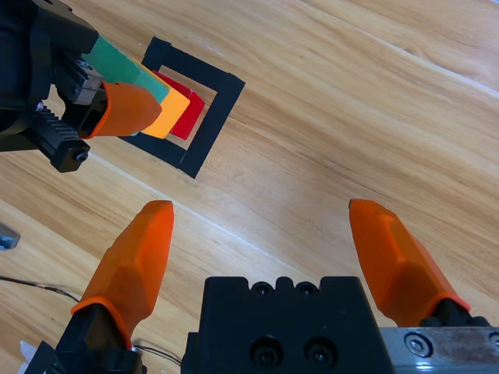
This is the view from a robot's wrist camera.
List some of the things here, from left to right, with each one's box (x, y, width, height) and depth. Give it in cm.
1. gray metal part: [0, 224, 20, 26]; 30.9 cm
2. orange block: [133, 59, 57, 79]; 22.8 cm
3. red block: [154, 71, 51, 68]; 27.5 cm
4. gray metal part: [380, 327, 119, 47]; 6.9 cm

